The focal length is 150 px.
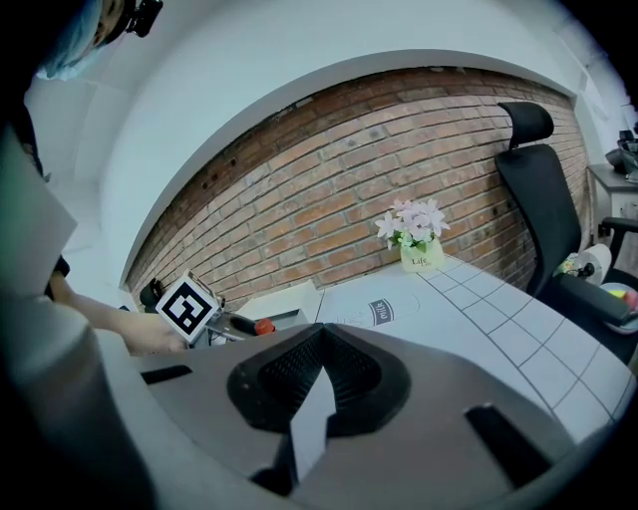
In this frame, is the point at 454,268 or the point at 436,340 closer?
the point at 436,340

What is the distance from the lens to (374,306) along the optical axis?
0.34m

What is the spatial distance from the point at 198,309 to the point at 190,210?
0.76m

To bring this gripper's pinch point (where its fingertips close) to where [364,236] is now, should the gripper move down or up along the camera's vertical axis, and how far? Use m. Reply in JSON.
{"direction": "up", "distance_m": 0.107}

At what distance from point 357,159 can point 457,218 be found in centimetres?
41.5

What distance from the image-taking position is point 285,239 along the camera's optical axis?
1.836 feet

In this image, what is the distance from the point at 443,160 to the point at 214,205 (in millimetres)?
941

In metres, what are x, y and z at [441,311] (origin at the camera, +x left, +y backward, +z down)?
(-0.218, -0.221, 0.108)

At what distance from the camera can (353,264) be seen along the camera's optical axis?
533mm

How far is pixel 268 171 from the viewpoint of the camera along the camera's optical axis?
515 mm

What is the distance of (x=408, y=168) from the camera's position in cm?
42.8

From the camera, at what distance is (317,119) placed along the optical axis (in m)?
0.44

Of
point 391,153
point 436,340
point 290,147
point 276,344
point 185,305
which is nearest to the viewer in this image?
point 276,344

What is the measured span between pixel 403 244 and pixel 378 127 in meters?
0.42

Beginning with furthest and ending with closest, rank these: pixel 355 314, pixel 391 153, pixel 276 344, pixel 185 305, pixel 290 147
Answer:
1. pixel 290 147
2. pixel 391 153
3. pixel 355 314
4. pixel 185 305
5. pixel 276 344

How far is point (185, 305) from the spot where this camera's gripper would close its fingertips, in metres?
0.17

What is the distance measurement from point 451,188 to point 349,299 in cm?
52.1

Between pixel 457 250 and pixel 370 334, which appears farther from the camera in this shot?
pixel 457 250

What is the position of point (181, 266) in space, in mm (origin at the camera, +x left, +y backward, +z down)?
(850, -725, 88)

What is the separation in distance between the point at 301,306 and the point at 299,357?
279 millimetres

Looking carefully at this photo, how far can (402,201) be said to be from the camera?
0.46 m

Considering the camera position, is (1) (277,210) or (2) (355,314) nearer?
(2) (355,314)

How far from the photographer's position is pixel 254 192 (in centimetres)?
54.3

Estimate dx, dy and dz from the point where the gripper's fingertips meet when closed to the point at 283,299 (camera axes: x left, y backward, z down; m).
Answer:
(0.102, -0.312, 0.084)

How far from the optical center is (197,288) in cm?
15.7

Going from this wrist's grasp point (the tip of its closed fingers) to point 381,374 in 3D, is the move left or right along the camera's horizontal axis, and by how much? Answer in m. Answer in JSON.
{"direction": "right", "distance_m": 0.032}

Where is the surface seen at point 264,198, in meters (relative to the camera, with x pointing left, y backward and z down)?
(0.217, -0.541, -0.206)
